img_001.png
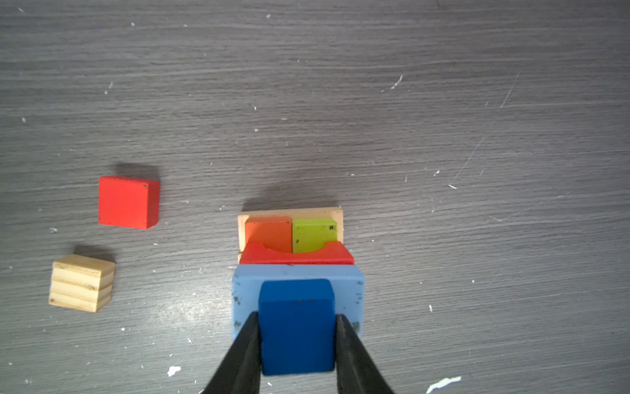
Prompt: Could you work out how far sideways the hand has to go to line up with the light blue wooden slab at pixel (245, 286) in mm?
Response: 25 mm to the left

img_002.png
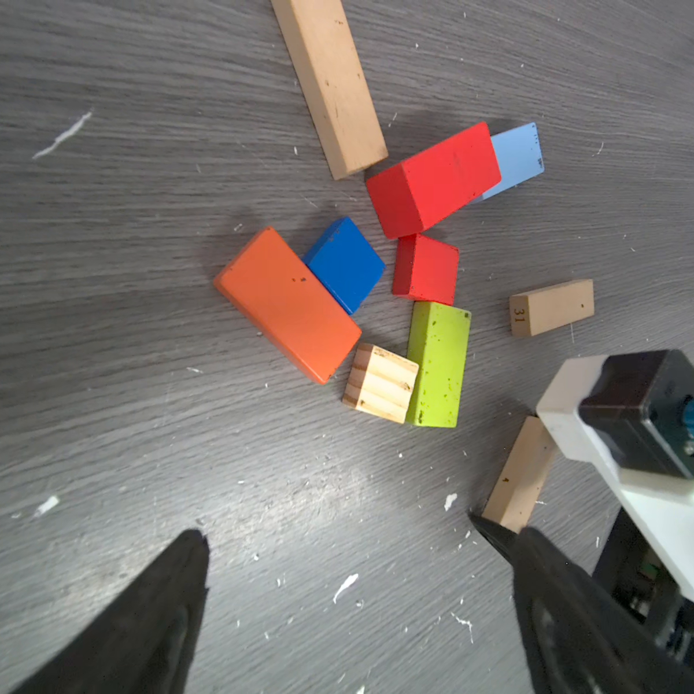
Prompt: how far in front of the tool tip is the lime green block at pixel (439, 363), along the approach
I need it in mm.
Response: 113 mm

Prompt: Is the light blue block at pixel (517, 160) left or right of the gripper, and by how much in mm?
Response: 98 mm to the right

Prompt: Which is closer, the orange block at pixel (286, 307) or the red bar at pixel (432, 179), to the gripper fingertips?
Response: The orange block

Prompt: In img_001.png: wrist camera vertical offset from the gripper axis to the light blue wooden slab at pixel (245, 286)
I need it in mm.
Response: 11 mm up

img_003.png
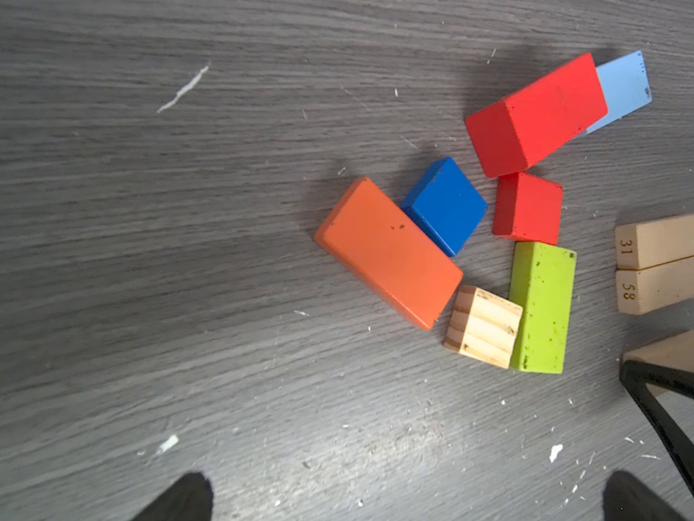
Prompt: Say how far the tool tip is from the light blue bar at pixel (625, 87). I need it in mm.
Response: 231 mm

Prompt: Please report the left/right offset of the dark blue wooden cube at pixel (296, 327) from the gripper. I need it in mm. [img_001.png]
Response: 2 mm to the left

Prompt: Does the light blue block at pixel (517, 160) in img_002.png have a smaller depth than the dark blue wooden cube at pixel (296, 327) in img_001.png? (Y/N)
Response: N

